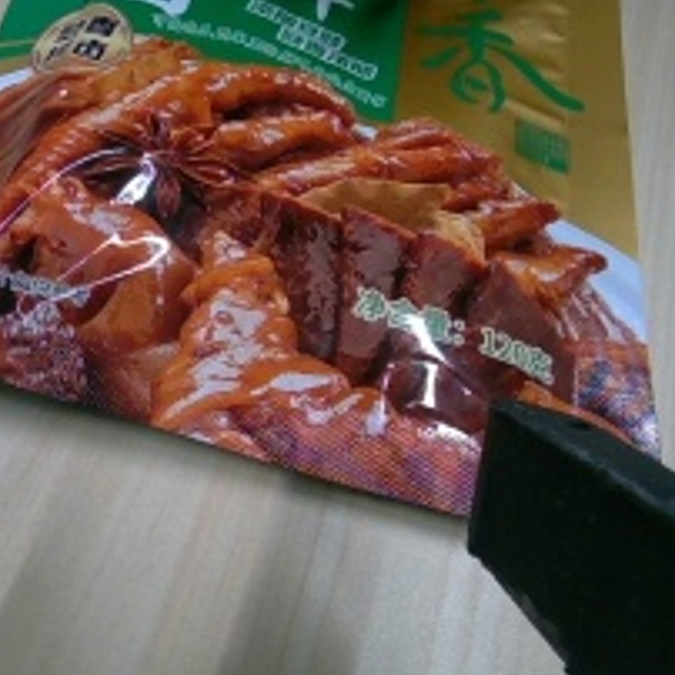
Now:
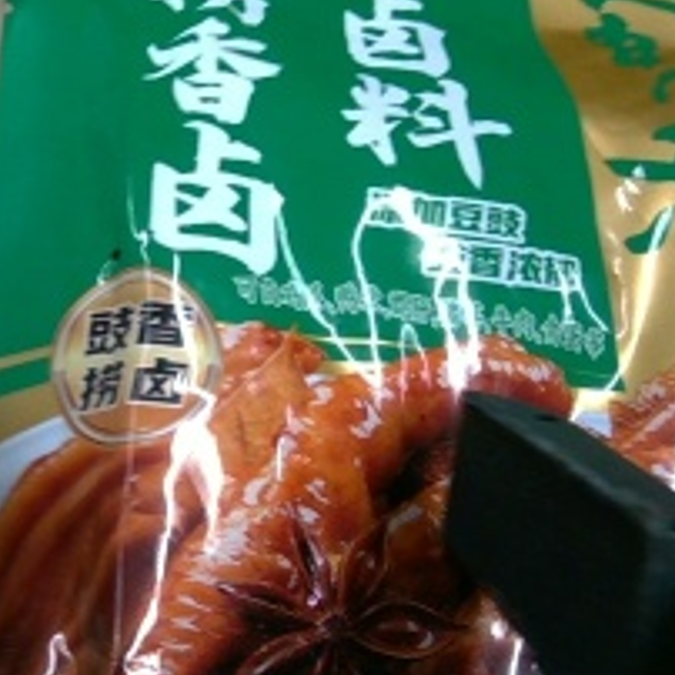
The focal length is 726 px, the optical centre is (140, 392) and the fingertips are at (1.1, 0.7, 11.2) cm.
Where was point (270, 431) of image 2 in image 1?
[149, 78]
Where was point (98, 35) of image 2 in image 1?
out of view
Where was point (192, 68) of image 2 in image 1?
out of view
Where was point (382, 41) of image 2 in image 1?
out of view
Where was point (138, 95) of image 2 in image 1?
out of view
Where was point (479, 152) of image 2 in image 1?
out of view
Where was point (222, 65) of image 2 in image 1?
out of view
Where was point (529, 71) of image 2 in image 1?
out of view
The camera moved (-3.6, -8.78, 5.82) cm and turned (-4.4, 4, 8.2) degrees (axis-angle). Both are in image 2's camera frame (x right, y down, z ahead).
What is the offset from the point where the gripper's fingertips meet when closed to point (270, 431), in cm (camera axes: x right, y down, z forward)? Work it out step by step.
Match in image 1: (149, 78)
Lens distortion: small
Without the rotation = (149, 78) rotated by (4.4, -4, -8.2) degrees = (47, 14)
Disparity in y = 14 - 431 = -417 px
Pixels from centre = 14 - 392 = -378 px
Depth = (focal length * move down - pixels from centre * move ahead) / disparity = (726 * (-8.78) - (-378) * 5.82) / (-417) = (-6374.28 - (-2199.96)) / (-417) = -4174.32 / (-417) = 10.0 cm
Right of the camera = (x - centre x) * depth / focal length = (270 - 140) * 10.0 / 726 = 1.8 cm
Down from the camera = (y - centre y) * depth / focal length = (431 - 392) * 10.0 / 726 = 0.5 cm
From the fingertips = (right, down, depth) - fingertips = (1.8, 0.5, 10.0) - (1.1, 0.7, 11.2) = (0.7, -0.2, -1.2) cm
Would the fingertips close on that exact spot? yes
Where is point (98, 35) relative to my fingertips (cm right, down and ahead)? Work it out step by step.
Match in image 1: out of view, so can't triangulate
Depth: about 12.7 cm
Right of the camera = (x - centre x) * depth / focal length = (98 - 140) * 12.7 / 726 = -0.7 cm
Down from the camera = (y - centre y) * depth / focal length = (35 - 392) * 12.7 / 726 = -6.2 cm
From the fingertips = (right, down, depth) - fingertips = (-0.7, -6.2, 12.7) - (1.1, 0.7, 11.2) = (-1.8, -6.9, 1.5) cm
Would the fingertips close on that exact spot? no
